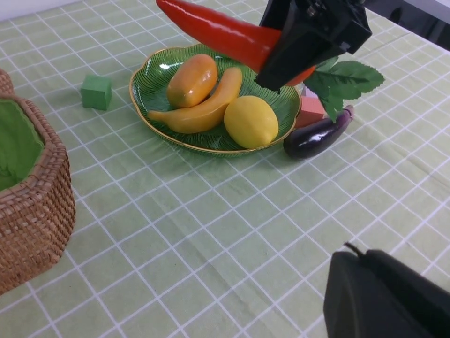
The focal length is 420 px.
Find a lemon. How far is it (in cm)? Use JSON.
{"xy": [252, 121], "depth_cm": 54.6}
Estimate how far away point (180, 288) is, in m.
0.454
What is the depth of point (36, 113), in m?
0.415
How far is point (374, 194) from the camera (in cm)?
59.6
